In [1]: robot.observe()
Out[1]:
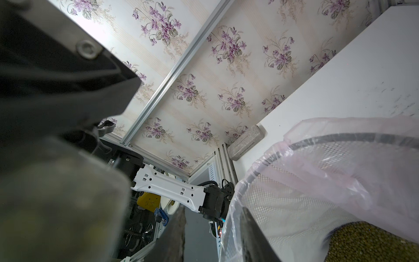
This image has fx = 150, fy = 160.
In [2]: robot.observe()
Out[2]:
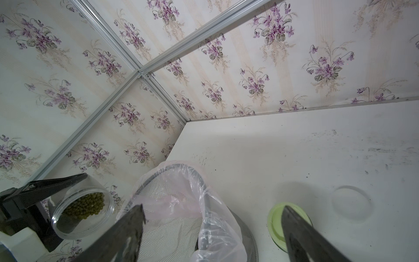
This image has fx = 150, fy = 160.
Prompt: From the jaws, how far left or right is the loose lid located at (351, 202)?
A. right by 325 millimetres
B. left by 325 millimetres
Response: A

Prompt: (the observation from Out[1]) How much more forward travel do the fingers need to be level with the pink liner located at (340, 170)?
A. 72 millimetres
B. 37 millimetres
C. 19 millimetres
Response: A

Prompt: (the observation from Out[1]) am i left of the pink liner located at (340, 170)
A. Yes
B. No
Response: A

